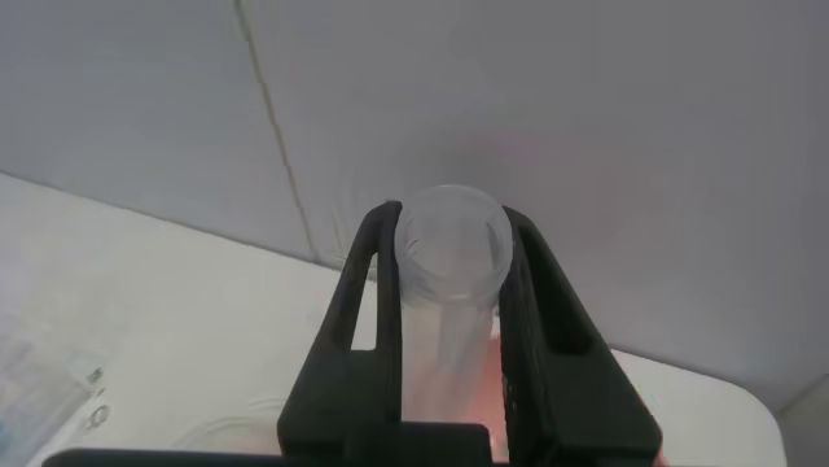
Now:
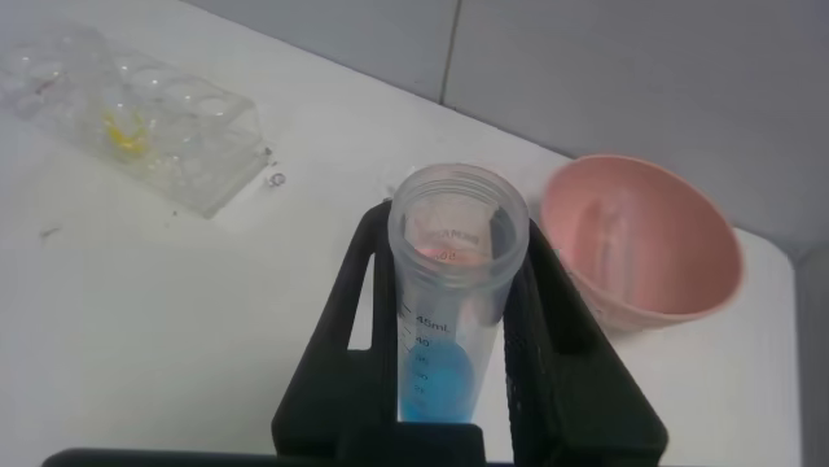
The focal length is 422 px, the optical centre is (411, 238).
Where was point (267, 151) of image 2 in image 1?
[96, 374]
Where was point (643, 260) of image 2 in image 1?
out of view
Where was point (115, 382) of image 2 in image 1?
out of view
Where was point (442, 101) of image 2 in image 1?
[316, 259]
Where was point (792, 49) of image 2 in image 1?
[660, 184]
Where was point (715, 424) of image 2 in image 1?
out of view
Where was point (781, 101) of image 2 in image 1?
[676, 238]
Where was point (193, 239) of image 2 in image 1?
out of view
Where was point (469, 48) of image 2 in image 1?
[317, 209]
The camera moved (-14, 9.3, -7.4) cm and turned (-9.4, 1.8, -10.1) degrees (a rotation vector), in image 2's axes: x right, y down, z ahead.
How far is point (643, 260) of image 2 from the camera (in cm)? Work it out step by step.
Match in image 1: out of view, so can't triangulate
Depth by eye ≈ 35.2 cm
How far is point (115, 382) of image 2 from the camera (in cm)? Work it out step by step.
Match in image 1: out of view, so can't triangulate
Depth by eye ≈ 28.2 cm
